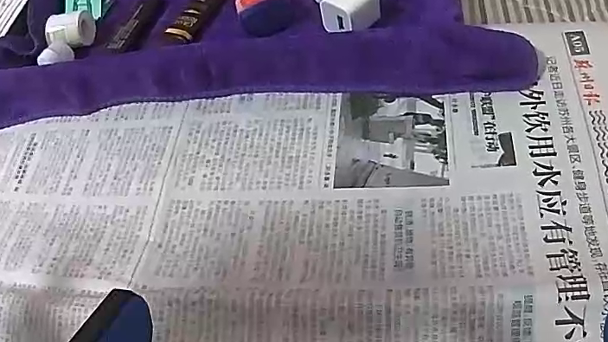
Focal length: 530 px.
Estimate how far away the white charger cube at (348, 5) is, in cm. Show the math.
Physical span ≈ 3.7 cm
Opposite edges: (321, 9), (379, 2)
Apparent span = √((379 − 321)² + (9 − 2)²) = 58 px
Distance from the camera = focal length × physical span ÷ apparent span = 530 × 3.7 ÷ 58 = 33.8 cm
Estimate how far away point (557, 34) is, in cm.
32.5
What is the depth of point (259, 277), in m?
0.245
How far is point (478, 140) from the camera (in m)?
0.289
